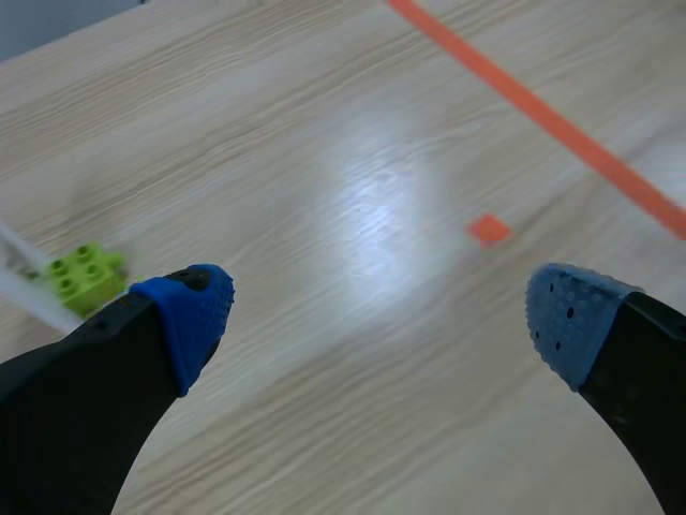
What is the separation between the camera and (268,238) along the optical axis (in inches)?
10.96

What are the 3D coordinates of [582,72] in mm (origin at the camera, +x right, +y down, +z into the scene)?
(184, -151, 326)

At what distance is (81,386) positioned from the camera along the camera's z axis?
70 millimetres

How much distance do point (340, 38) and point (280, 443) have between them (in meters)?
0.324

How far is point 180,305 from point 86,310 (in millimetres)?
199

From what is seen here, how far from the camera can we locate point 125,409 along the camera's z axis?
8.1cm

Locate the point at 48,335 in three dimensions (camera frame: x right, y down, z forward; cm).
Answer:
(-18.5, 4.3, 25.9)

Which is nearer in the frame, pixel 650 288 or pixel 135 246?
pixel 650 288

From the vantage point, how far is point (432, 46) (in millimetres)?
349

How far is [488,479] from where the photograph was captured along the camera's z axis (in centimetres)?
20.9

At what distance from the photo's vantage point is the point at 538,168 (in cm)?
28.8

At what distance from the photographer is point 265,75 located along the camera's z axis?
0.348 m

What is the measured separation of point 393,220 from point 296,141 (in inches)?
3.94

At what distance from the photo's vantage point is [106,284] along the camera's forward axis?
9.83 inches

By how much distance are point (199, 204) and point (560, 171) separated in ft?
0.819

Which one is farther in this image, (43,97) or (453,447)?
(43,97)

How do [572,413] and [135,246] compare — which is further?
[135,246]
